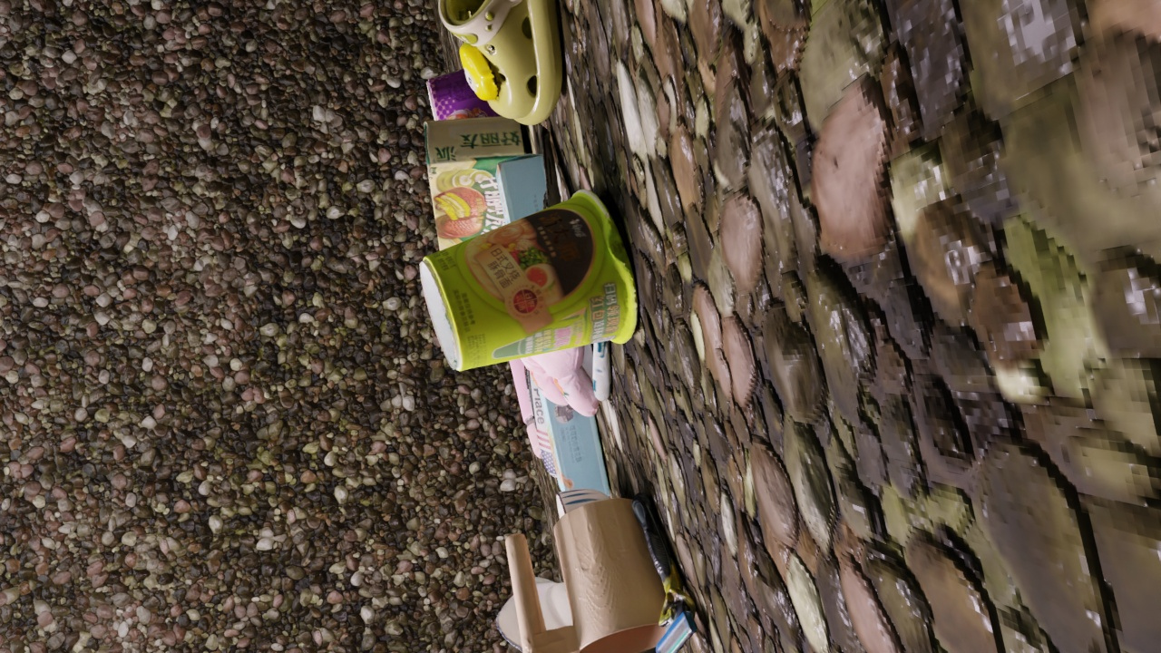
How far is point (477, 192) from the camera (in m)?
1.01
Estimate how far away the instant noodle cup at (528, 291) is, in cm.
56.7
